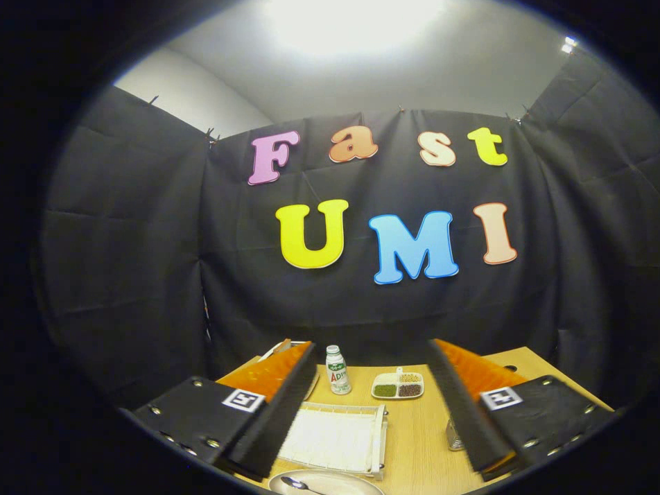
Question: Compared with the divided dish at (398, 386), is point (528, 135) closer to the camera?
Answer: No

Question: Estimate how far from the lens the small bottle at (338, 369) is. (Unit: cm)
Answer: Approximately 53.9 cm

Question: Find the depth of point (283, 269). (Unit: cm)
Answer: Approximately 94.7 cm

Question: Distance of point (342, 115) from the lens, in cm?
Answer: Approximately 105.6 cm

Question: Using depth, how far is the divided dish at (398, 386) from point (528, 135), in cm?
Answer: Approximately 154.3 cm

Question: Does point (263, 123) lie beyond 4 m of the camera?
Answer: No

